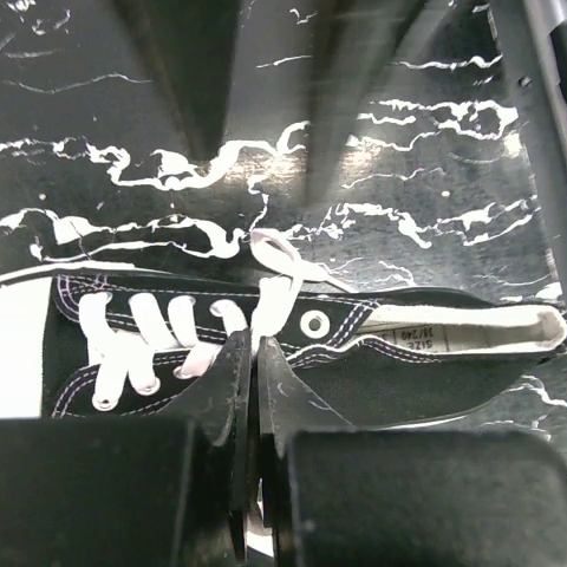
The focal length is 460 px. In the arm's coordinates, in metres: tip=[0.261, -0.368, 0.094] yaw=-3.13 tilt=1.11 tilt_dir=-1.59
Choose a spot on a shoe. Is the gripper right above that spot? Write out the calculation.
Shoe: at (65, 339)
Where the gripper would land: (250, 365)
Offset right in the picture ~ -0.073 m
Offset up in the picture ~ 0.004 m
Picture right, in the arm's axes = (cos(yaw), sin(yaw)) = (cos(-3.13), sin(-3.13)) = (-1.000, -0.012)
Picture up, in the arm's axes = (-sin(yaw), cos(yaw)) = (0.012, -1.000)
Move = offset right * picture right + offset up * picture up = -0.073 * (-1.000, -0.012) + 0.004 * (0.012, -1.000) = (0.073, -0.003) m
New position = tip + move = (0.261, -0.368) + (0.073, -0.003) = (0.334, -0.371) m
Distance to move = sqrt(0.073**2 + (-0.003)**2) = 0.073 m
Lined up (within 0.02 m)? 0.073 >= 0.02, so no
